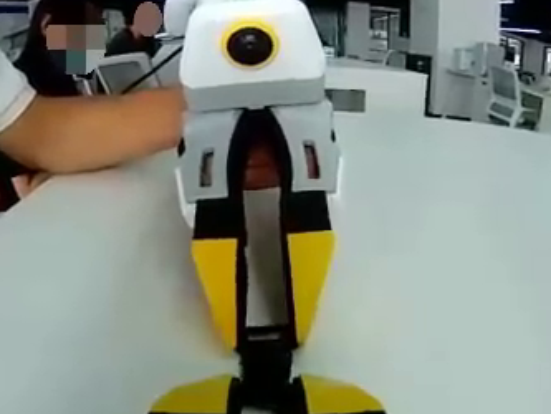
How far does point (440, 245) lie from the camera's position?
0.22 meters

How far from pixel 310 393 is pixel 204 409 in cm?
3.3

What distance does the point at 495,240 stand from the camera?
0.731ft

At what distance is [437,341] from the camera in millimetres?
144

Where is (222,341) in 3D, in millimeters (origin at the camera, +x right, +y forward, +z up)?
(-24, 152, -62)

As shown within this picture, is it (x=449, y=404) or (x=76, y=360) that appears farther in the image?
(x=76, y=360)

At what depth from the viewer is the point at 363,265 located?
8.01 inches

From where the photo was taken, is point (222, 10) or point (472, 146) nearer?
point (222, 10)

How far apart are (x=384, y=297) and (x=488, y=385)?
2.92 inches

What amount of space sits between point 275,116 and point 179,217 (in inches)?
5.25

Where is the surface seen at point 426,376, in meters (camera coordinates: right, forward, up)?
(0.065, 0.127, -0.071)

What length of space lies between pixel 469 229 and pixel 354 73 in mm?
1831

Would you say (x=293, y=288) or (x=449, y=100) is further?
(x=449, y=100)

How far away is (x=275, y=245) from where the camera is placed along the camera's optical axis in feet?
0.73

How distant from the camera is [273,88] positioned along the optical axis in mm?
154

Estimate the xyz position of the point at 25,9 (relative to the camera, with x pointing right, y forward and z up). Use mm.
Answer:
(-3830, 3759, 3186)

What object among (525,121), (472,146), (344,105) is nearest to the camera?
(472,146)

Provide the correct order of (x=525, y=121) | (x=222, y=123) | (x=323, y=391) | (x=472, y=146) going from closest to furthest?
(x=323, y=391) → (x=222, y=123) → (x=472, y=146) → (x=525, y=121)

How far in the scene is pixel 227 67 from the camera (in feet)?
0.47

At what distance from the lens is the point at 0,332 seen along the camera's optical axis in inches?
5.70

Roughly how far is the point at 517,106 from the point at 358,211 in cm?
307.3

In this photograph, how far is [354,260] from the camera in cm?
20.9

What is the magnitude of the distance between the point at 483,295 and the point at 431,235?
0.07 metres
